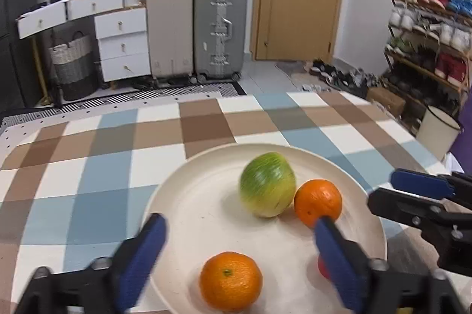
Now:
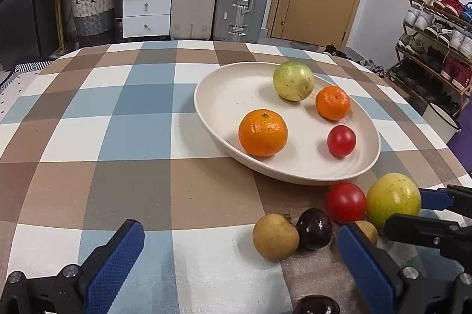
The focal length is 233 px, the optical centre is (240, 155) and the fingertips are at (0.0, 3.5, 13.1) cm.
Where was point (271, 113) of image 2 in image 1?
[237, 261]
